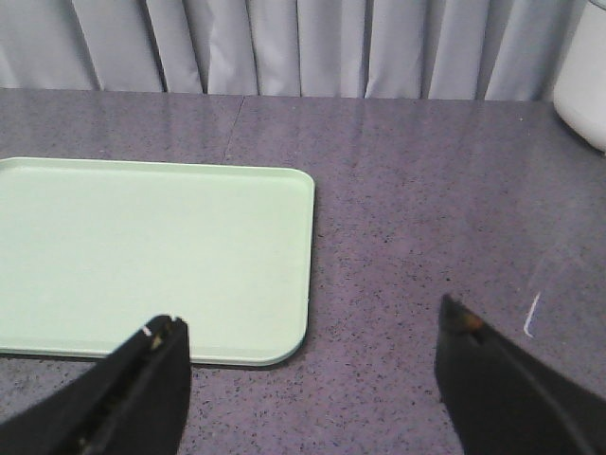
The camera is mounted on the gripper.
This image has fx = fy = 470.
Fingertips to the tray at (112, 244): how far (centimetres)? 37.0 cm
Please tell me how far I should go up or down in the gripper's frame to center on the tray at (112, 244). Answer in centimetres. down: 10.8 cm
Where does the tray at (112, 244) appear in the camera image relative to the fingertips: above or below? above
